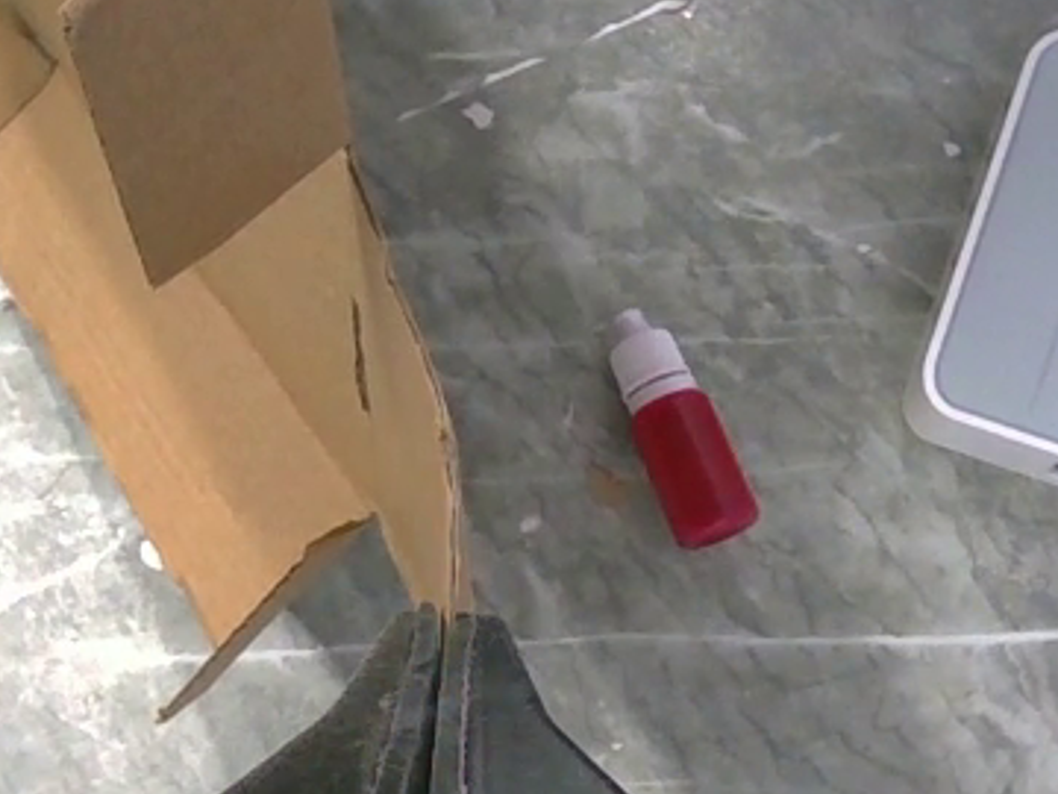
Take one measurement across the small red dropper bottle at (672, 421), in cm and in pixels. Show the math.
Physical size ~ 6.1 cm
Edges: (624, 311), (724, 540)
Size in the image = sqrt((724 - 624)**2 + (540 - 311)**2) = 250 px
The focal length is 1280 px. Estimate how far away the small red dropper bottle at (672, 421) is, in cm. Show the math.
Depth = focal length * physical size / size in the image = 1280 * 6.1 / 250 = 31.2 cm
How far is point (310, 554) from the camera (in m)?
0.290
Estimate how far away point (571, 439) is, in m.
0.316
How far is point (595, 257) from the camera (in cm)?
32.6
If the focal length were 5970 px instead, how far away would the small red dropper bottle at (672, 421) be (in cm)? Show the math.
Depth = focal length * physical size / size in the image = 5970 * 6.1 / 250 = 145.7 cm
